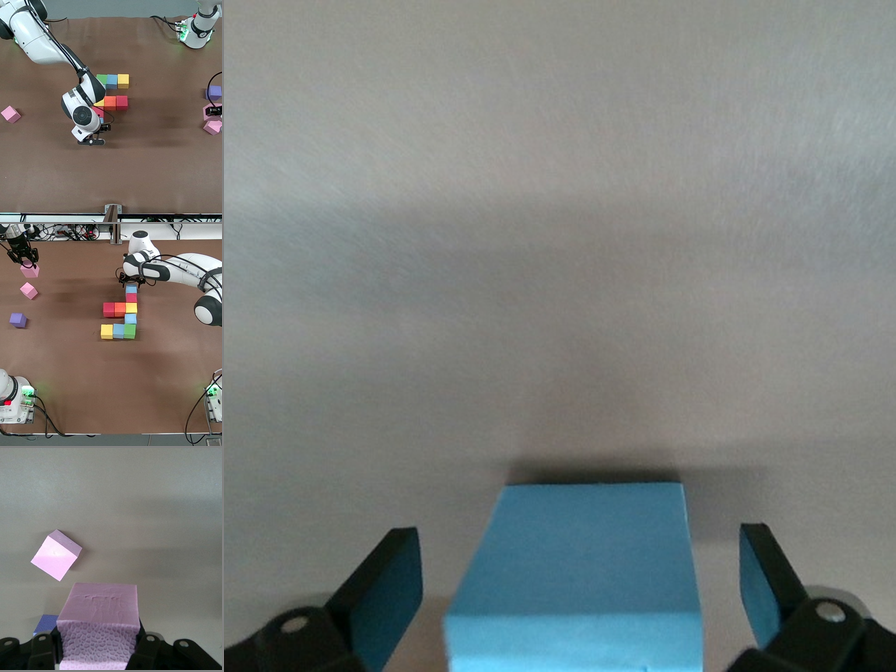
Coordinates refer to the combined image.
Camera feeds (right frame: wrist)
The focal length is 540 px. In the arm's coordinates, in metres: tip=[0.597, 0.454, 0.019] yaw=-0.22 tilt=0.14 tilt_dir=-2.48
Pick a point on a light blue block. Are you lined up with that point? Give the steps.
Light blue block: pixel (578, 588)
Going straight down, the gripper lands at: (581, 535)
Error right in the image ≈ 0.005 m
Error up in the image ≈ 0.009 m (measured in the arm's xy plane; from this camera angle, the point appears below the landing spot)
Image right, in the arm's axes = (cos(yaw), sin(yaw)) = (cos(-0.22), sin(-0.22)) = (0.976, -0.218)
Image up, in the arm's axes = (-sin(yaw), cos(yaw)) = (0.218, 0.976)
Move = error right × image right + error up × image up = 0.005 × (0.976, -0.218) + 0.009 × (0.218, 0.976) = (0.007, 0.008) m
New position = tip + move = (0.597, 0.454) + (0.007, 0.008) = (0.604, 0.462) m
Distance to move = √(0.007² + 0.008²) = 0.011 m
Lined up (within 0.02 m)? 0.011 < 0.02, so yes
